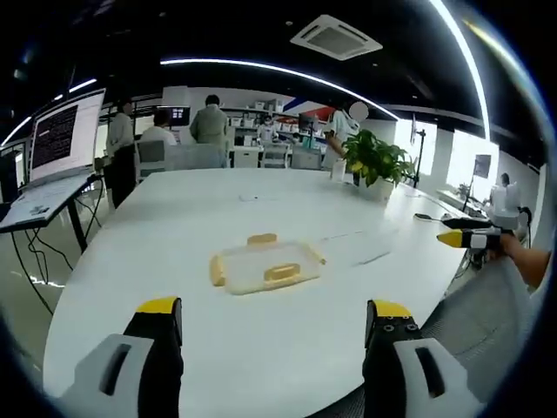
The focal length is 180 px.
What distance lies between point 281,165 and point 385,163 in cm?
273.0

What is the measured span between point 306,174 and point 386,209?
0.62 meters

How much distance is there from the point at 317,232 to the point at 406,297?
270mm

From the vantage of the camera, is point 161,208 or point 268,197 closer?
point 161,208

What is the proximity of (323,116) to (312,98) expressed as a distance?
30.58 inches

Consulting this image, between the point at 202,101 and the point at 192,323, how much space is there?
605.7 cm

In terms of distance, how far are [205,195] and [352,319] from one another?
588mm

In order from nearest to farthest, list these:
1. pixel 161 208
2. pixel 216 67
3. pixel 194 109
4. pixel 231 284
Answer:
1. pixel 231 284
2. pixel 161 208
3. pixel 216 67
4. pixel 194 109

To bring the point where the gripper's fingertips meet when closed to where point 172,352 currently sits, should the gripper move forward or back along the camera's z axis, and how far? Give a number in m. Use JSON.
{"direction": "back", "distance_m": 0.071}

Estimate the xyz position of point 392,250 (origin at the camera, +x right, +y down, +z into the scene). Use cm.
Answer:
(30.3, 9.0, 40.0)

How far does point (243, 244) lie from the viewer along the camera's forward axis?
37.4cm

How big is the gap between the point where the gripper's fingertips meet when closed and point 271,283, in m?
0.15

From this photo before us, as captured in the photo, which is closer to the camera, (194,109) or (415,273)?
(415,273)

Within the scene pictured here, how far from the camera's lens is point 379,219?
0.59 m

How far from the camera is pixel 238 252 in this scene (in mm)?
340

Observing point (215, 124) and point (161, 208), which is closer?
point (161, 208)

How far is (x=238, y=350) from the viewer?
167 mm

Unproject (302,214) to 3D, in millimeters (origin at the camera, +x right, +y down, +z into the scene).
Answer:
(81, -3, 556)

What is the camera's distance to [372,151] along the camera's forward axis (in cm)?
72.6

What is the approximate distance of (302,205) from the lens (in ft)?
2.06

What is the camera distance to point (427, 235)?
50.0cm

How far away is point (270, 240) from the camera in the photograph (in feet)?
1.18

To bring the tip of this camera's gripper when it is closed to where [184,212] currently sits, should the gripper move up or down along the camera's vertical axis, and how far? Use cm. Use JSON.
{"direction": "up", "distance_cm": 5.8}

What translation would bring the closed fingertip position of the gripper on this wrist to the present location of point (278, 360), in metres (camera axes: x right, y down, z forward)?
(0.005, 0.113, 0.037)

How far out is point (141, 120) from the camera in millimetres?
3959

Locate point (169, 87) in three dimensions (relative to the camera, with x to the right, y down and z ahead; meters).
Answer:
(-3.193, -3.838, 3.834)

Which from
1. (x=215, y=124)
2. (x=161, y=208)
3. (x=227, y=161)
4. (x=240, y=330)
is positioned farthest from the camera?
(x=227, y=161)
